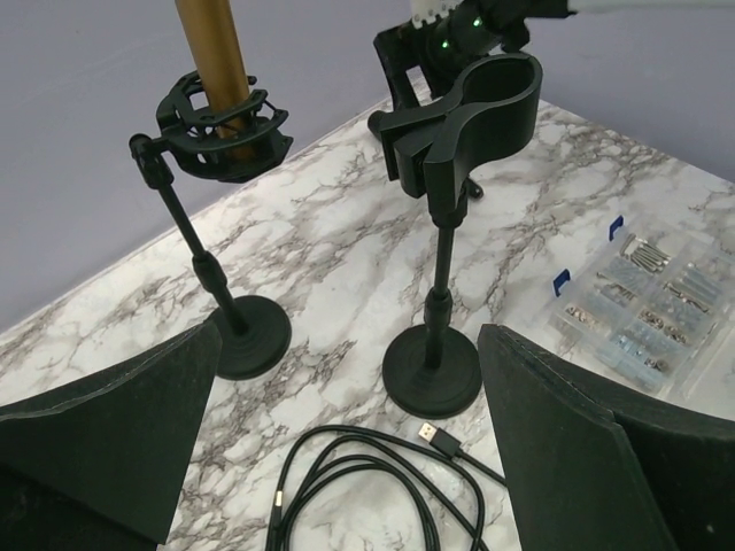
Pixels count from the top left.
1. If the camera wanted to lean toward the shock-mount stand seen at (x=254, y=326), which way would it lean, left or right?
Left.
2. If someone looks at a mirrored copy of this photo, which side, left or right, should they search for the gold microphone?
Right.
